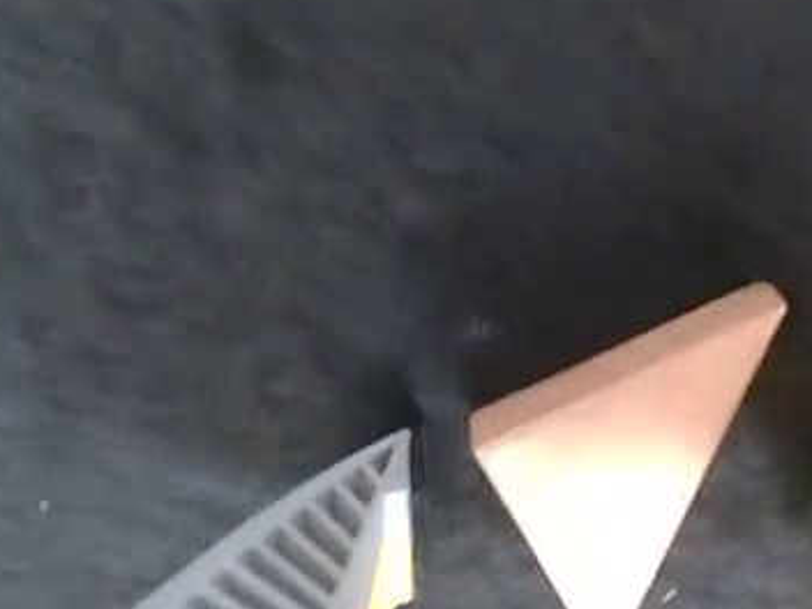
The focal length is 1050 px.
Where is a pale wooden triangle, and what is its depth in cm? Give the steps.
Position in the image: (621, 448)
Edges: (516, 392), (700, 483)
Apparent span = √((700 − 516)² + (483 − 392)²) = 205 px
Physical span ≈ 2.4 cm
Distance = focal length × physical span ÷ apparent span = 1050 × 2.4 ÷ 205 = 12.3 cm
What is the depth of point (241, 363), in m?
0.107
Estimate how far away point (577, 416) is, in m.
0.110
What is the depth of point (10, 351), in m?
0.104
